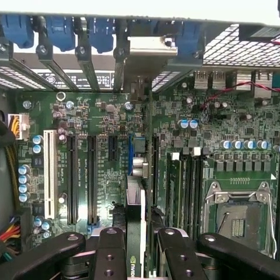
Question: The metal-framed processor socket @ (237, 213) is less than 330 mm from camera, true? Return a boolean.
Answer: true

Question: Give me the range from the camera to pixel (171, 218). I need it in millimetres. Digits only.
Answer: 242

Question: pixel (206, 72) vs pixel (267, 62), which is further away
Answer: pixel (206, 72)

Question: How far from the camera would you say pixel (279, 30) is in millimetres? Digits only.
Answer: 98

Question: Looking at this photo, is pixel (245, 119) farther from the camera than pixel (21, 232)? Return a boolean.
Answer: true

